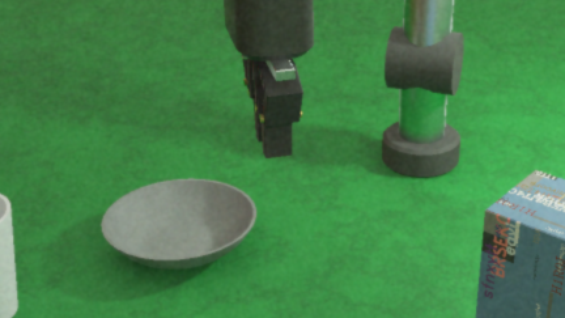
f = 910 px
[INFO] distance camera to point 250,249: 89 cm
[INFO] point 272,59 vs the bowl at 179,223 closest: point 272,59
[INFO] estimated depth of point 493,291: 58 cm
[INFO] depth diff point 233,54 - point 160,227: 42 cm
